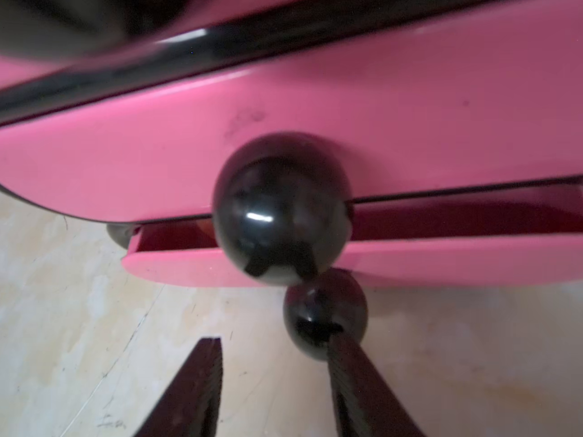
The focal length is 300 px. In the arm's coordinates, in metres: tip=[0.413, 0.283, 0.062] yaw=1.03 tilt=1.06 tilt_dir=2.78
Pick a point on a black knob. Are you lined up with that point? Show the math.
Black knob: pixel (323, 304)
Where the gripper would land, going straight down: (305, 369)
Offset right in the picture: about 0.017 m
Offset up in the picture: about 0.015 m
Picture right, in the arm's axes = (cos(yaw), sin(yaw)) = (cos(1.03), sin(1.03)) = (0.515, 0.857)
Picture up, in the arm's axes = (-sin(yaw), cos(yaw)) = (-0.857, 0.515)
Move = offset right * picture right + offset up * picture up = 0.017 * (0.515, 0.857) + 0.015 * (-0.857, 0.515) = (-0.004, 0.022) m
New position = tip + move = (0.413, 0.283) + (-0.004, 0.022) = (0.409, 0.305) m
Distance to move = sqrt((-0.004)^2 + 0.022^2) = 0.022 m
Lined up (within 0.02 m)? 0.022 >= 0.02, so no
